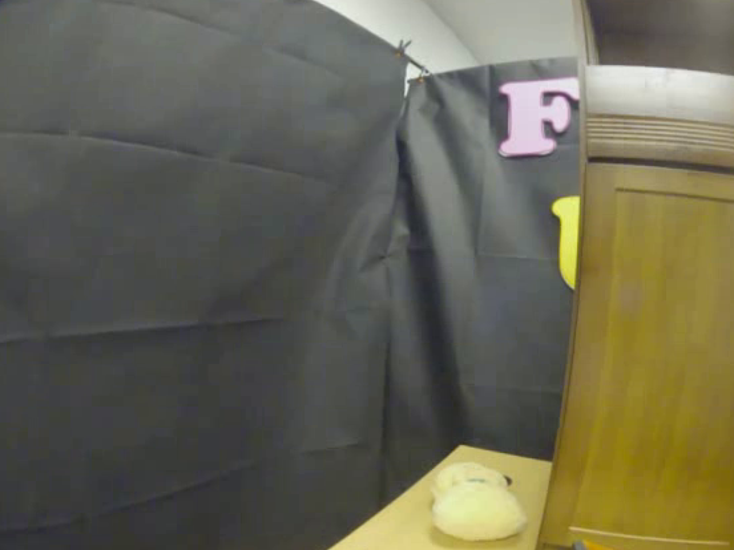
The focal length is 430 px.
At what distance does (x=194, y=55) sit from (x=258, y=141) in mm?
425

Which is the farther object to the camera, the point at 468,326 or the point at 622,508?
the point at 468,326

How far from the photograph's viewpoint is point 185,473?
1.004 meters

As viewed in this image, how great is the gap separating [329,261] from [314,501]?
0.958 metres

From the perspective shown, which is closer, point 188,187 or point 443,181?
point 188,187

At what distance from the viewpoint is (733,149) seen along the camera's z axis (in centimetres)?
31.3

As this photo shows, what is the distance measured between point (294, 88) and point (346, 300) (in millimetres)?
910

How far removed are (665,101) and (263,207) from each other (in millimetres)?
1162

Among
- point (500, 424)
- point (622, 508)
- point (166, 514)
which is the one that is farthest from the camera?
point (500, 424)

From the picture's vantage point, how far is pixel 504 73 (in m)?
1.664

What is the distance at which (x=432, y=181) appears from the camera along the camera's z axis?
166.0cm

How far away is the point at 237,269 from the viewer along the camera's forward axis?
1238mm

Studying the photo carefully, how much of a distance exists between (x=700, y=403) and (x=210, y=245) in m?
1.196

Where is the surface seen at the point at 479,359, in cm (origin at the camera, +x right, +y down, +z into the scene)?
(39.7, 33.9, 144.5)

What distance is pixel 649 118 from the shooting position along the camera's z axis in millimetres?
366

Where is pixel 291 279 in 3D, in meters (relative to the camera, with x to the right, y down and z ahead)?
(-0.244, 0.012, 1.367)

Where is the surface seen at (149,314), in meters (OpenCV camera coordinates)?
(-0.583, 0.092, 1.028)

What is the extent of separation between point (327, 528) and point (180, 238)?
1.212 meters

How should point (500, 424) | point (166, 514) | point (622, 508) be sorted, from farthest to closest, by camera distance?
1. point (500, 424)
2. point (166, 514)
3. point (622, 508)

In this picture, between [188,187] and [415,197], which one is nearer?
[188,187]

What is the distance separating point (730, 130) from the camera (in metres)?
0.314

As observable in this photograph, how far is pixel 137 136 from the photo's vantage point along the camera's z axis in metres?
1.012

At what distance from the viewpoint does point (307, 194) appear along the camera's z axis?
145.4cm
